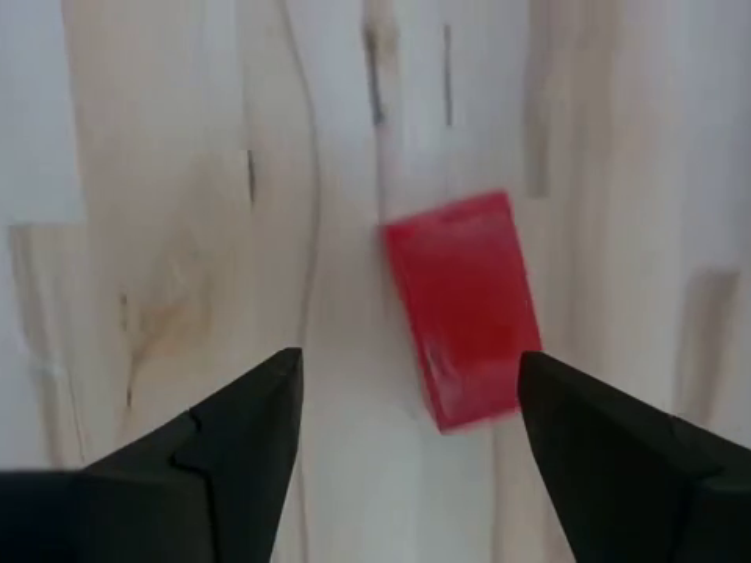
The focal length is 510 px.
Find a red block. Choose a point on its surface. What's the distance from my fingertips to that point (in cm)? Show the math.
Where the fingertips would meet: pixel (414, 371), depth ≈ 10.9 cm
Red block: pixel (452, 249), depth ≈ 13.6 cm
Ahead = object depth − fingertip depth = 13.6 − 10.9 = 2.7 cm
Right of the fingertips ≈ 1.3 cm
Down from the fingertips ≈ -2.8 cm
Straight-line distance = √(ahead² + right² + down²) = √(2.7² + 1.3² + (-2.8)²) = 4.1 cm
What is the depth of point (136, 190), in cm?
13.8
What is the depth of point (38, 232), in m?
0.137
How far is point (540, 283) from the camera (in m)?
0.155
